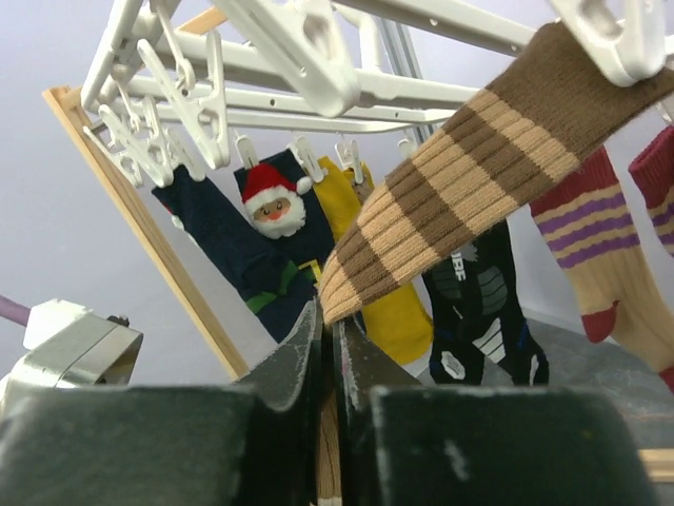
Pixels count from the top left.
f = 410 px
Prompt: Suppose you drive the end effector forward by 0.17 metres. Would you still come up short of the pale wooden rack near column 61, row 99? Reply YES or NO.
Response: YES

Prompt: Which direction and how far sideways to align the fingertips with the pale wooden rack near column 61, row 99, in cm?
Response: 25.2 left

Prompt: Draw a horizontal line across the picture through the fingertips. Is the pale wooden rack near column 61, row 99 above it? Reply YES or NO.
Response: YES

